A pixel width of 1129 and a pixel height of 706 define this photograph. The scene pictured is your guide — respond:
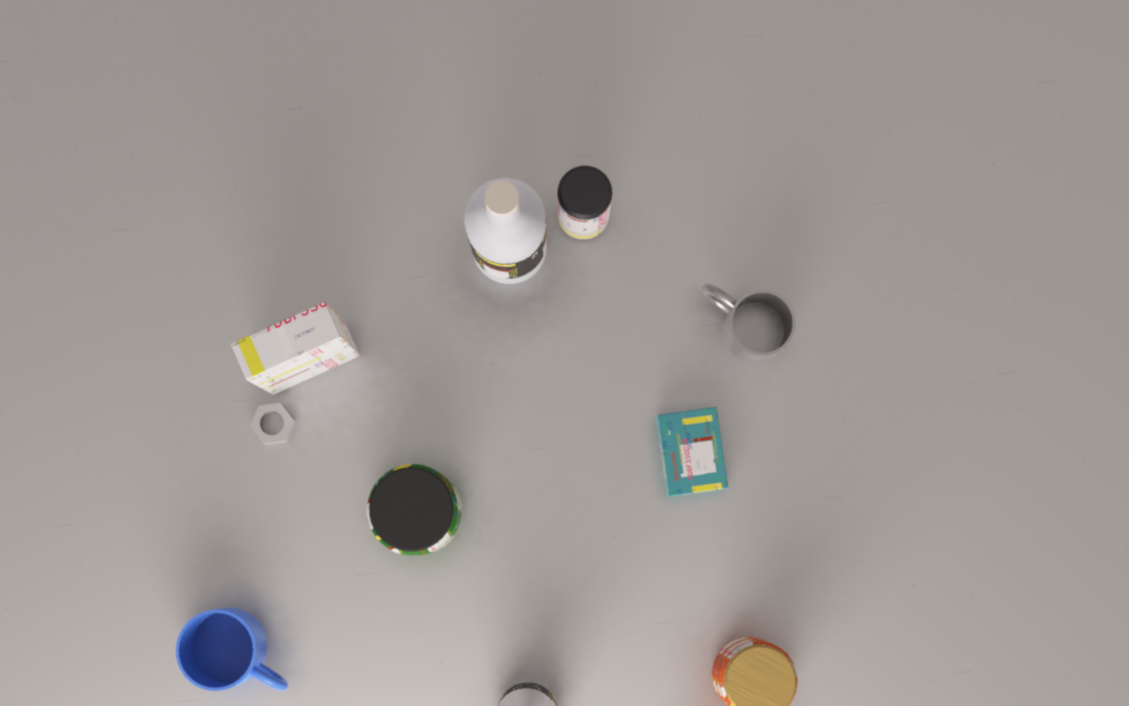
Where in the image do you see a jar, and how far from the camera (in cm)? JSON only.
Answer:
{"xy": [414, 510], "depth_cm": 199.4}

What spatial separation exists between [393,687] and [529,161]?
55.1cm

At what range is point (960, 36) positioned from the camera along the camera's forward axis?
214.4 cm

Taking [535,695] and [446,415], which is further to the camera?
[446,415]

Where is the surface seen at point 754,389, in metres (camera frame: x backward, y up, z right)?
(-2.108, -0.037, 0.193)

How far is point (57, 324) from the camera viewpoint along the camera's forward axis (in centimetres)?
211.3

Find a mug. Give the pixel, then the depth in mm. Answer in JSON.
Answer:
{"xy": [224, 650], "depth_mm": 2078}

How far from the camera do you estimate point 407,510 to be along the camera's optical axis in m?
1.994

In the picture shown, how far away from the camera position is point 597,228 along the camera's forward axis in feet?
6.784

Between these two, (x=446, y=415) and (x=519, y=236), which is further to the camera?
(x=446, y=415)

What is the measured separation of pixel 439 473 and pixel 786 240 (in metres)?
0.432

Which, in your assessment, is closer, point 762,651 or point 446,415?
point 762,651

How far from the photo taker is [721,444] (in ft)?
6.789

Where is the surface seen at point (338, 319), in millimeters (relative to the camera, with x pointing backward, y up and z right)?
(-2016, 33, -220)

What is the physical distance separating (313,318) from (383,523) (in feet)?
0.705

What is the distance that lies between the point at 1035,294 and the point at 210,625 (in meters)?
0.900

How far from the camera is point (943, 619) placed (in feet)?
6.848

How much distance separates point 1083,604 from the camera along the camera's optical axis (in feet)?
6.854

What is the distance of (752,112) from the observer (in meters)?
2.135
